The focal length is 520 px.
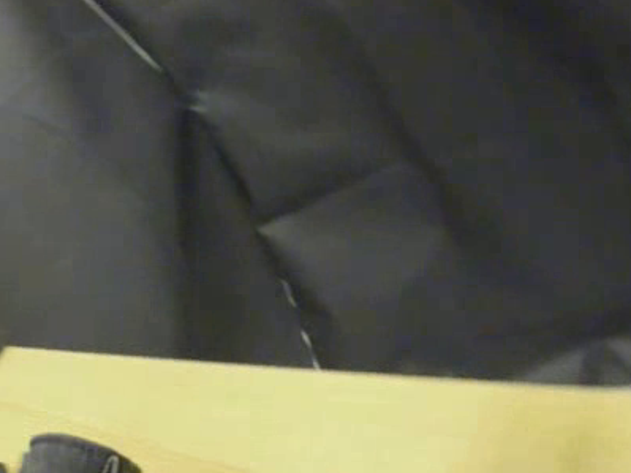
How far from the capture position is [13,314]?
1.348 ft

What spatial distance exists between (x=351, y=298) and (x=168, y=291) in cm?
33.8

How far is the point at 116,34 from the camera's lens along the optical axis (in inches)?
23.98

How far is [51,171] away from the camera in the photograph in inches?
18.69

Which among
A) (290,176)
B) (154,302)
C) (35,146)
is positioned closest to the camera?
(35,146)

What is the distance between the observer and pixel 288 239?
0.796 m

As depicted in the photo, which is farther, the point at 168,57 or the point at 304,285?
the point at 304,285

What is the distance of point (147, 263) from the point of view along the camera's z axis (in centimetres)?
59.0

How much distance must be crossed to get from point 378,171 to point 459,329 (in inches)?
13.22

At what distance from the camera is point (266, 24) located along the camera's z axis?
0.632m

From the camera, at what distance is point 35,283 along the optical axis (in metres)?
0.439

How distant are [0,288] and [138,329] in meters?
0.196

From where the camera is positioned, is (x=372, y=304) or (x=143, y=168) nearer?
(x=143, y=168)

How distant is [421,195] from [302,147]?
0.189 m

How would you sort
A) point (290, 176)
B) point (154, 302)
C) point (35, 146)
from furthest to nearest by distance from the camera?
point (290, 176)
point (154, 302)
point (35, 146)

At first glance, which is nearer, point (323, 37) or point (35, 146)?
point (35, 146)

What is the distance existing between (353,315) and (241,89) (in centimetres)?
43.8

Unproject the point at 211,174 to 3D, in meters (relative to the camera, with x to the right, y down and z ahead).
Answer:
(-0.144, -0.100, 0.726)

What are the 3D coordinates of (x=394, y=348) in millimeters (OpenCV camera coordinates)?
(149, 209, 895)

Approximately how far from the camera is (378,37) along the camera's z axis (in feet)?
2.077

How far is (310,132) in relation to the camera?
717 millimetres

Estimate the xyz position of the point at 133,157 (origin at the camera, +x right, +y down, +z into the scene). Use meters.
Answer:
(-0.211, -0.113, 0.592)

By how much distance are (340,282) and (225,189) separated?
0.246 meters
